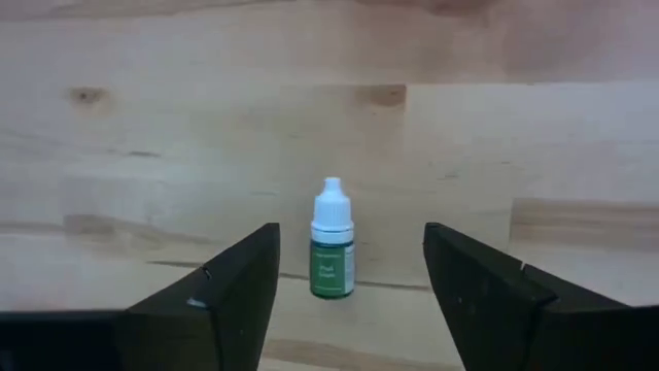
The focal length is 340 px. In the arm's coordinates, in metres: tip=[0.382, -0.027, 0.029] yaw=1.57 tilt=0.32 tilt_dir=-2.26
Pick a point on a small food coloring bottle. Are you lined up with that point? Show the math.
Small food coloring bottle: at (334, 253)
Going straight down, the gripper lands at: (373, 214)
Gap right in the picture ≈ -0.013 m
Gap up in the picture ≈ -0.012 m
Picture right, in the arm's axes = (cos(yaw), sin(yaw)) = (cos(1.57), sin(1.57)) = (0.001, 1.000)
Picture up, in the arm's axes = (-sin(yaw), cos(yaw)) = (-1.000, 0.001)
Move = gap right * picture right + gap up * picture up = -0.013 * (0.001, 1.000) + (-0.012) * (-1.000, 0.001) = (0.012, -0.013) m
New position = tip + move = (0.382, -0.027) + (0.012, -0.013) = (0.394, -0.040) m
Distance to move = sqrt(0.012^2 + (-0.013)^2) = 0.018 m
Lined up (within 0.02 m)? 0.018 < 0.02, so yes
